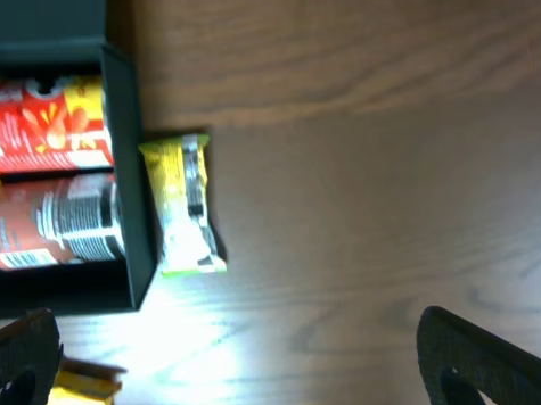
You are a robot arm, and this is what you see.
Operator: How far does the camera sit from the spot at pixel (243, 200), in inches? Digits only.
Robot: 13.0
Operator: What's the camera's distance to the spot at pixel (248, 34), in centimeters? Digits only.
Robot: 30.0
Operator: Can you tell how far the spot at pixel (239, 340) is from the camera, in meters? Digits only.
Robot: 0.359
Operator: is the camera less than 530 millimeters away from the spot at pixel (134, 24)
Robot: Yep.
